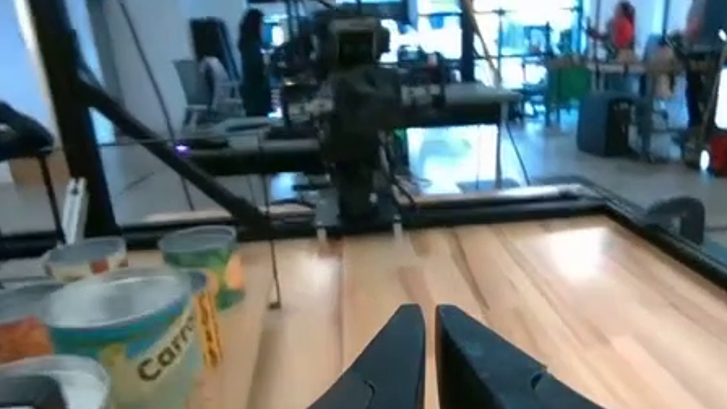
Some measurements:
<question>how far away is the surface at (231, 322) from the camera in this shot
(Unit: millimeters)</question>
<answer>522 millimeters</answer>
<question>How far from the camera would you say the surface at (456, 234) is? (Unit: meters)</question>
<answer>0.727 meters</answer>
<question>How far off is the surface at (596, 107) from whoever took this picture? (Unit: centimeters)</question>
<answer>468.3 centimeters</answer>
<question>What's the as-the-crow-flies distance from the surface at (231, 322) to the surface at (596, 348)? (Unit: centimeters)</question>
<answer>34.2 centimeters</answer>
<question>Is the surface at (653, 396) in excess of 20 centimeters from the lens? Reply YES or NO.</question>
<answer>YES</answer>
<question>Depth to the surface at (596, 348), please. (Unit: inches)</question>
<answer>17.0 inches</answer>
